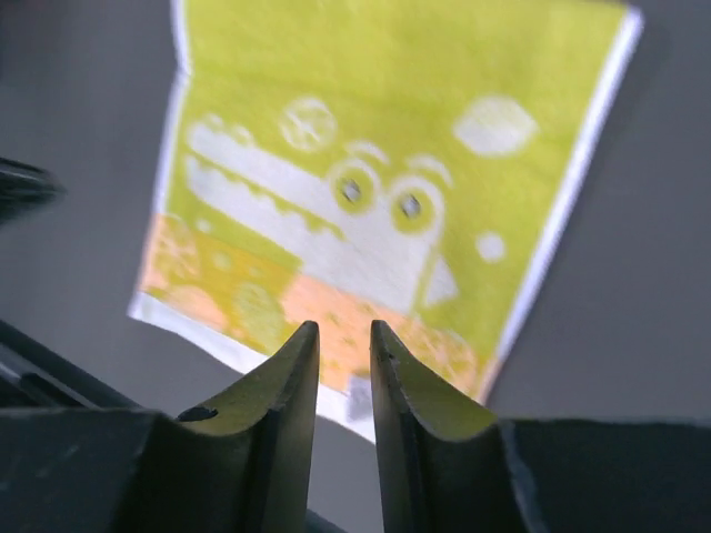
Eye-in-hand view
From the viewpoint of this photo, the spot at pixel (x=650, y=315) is 8 in away.
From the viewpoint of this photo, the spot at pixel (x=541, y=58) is 8 in away.
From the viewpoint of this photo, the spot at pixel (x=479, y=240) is 9 in away.
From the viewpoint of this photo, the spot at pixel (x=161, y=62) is 11 in away.
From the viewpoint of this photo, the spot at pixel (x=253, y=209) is 10 in away.
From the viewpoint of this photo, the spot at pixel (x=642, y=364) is 8 in away.
